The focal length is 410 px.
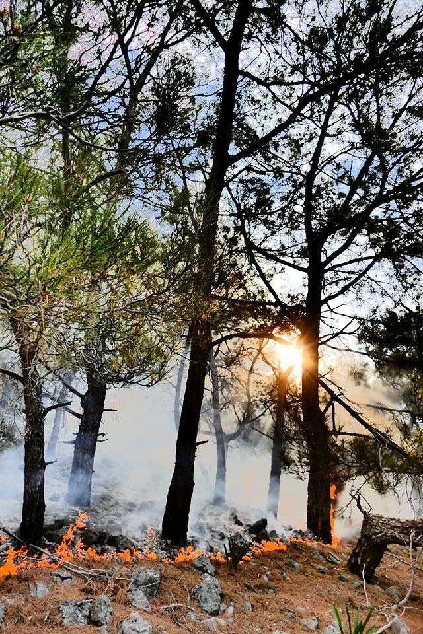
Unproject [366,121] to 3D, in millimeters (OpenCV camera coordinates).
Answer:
(1903, -2406, 5043)

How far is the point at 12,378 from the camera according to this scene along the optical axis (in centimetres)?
457

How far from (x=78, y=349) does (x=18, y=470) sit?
21.1ft

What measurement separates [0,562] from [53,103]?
127 inches

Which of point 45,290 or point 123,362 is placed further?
point 123,362

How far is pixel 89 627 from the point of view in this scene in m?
2.27

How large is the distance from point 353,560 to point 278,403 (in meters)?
3.97

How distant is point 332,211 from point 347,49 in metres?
2.10

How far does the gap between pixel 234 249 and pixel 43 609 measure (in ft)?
14.4

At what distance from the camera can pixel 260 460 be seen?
1545 centimetres

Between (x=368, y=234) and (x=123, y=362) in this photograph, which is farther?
(x=368, y=234)

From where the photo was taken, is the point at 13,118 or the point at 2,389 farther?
the point at 2,389

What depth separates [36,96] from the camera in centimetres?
255

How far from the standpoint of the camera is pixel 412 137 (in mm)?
4988

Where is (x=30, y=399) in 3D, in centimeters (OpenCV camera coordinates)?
(-182, 83, 411)

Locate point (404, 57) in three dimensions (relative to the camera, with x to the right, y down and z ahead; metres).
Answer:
(2.14, -2.89, 4.56)

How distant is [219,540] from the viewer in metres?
5.96

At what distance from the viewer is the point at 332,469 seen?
4375mm

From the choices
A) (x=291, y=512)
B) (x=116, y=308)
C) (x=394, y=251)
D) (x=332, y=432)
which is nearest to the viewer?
(x=116, y=308)

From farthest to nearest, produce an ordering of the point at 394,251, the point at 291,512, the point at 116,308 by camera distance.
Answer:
the point at 291,512 → the point at 394,251 → the point at 116,308

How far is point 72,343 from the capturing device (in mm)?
2641

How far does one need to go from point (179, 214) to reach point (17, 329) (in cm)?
185

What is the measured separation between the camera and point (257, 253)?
20.8 feet
